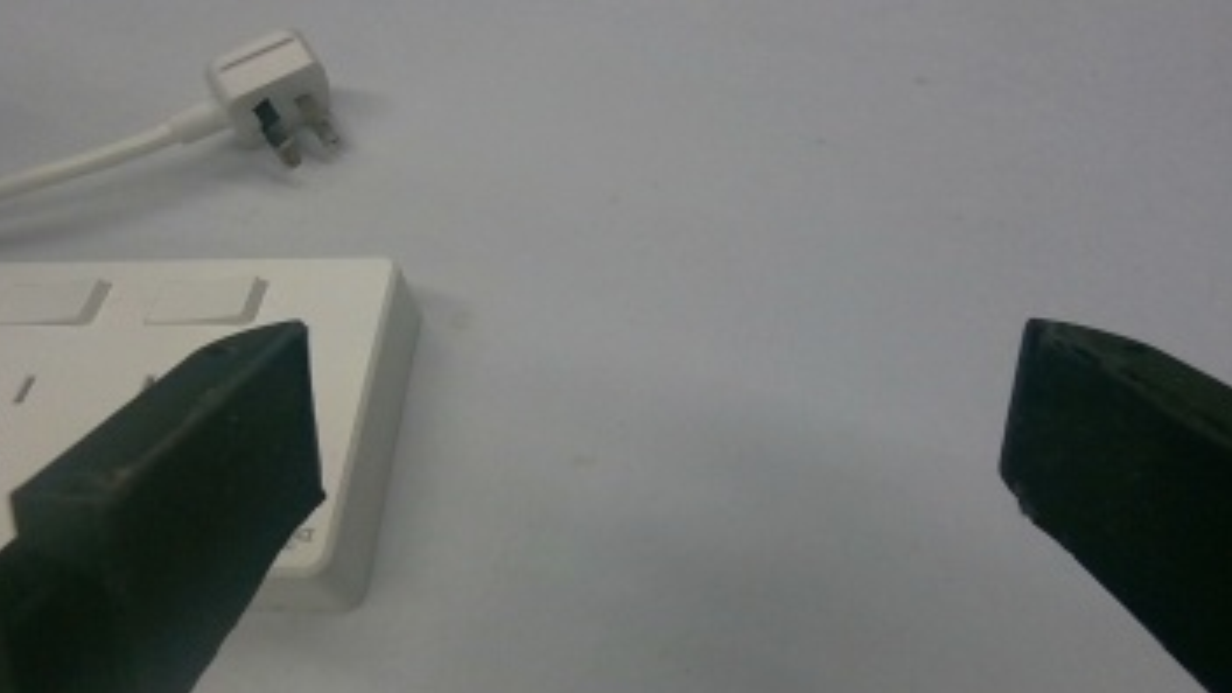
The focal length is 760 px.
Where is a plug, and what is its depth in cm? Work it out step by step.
Position in the image: (264, 78)
Endpoints: (250, 43), (300, 150)
Span in pixels = √((300 − 250)² + (150 − 43)²) = 118 px
Physical span ≈ 3.8 cm
Depth = focal length × physical span ÷ span in pixels = 760 × 3.8 ÷ 118 = 24.5 cm
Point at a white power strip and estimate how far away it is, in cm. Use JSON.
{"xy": [1, 351], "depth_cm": 19.3}
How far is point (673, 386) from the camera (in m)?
0.202
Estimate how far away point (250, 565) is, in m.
0.078
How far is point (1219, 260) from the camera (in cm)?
21.7
